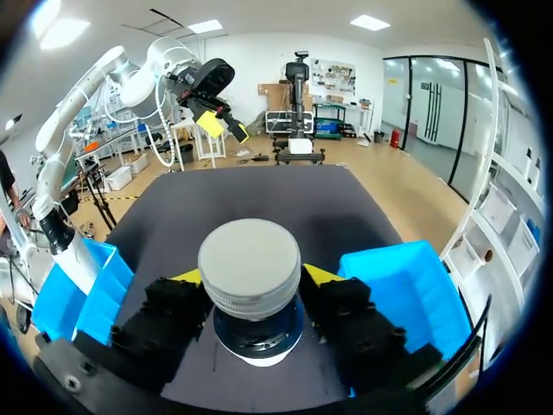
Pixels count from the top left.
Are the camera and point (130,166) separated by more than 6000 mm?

Nope

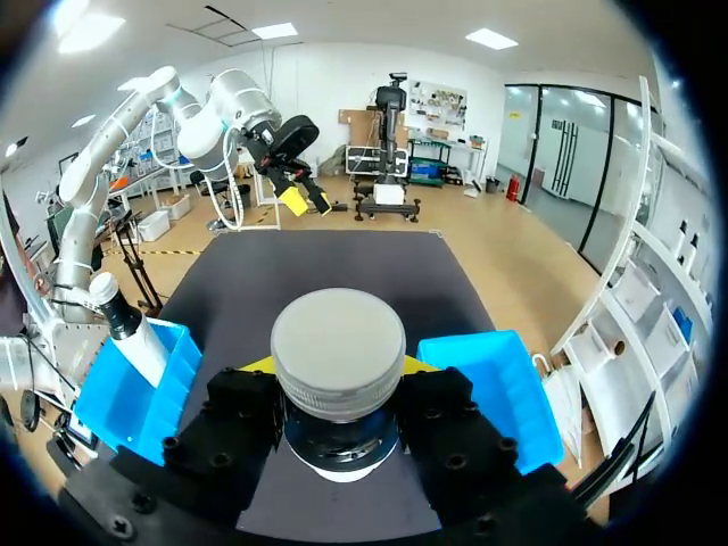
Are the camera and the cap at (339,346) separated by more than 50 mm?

Yep

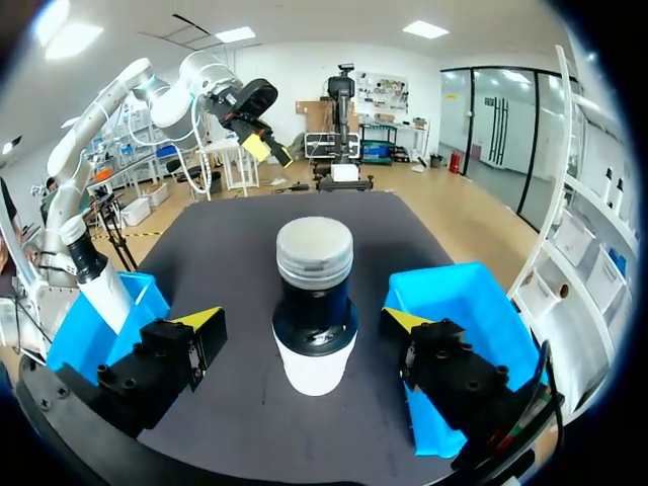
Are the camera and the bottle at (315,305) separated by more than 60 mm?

Yep

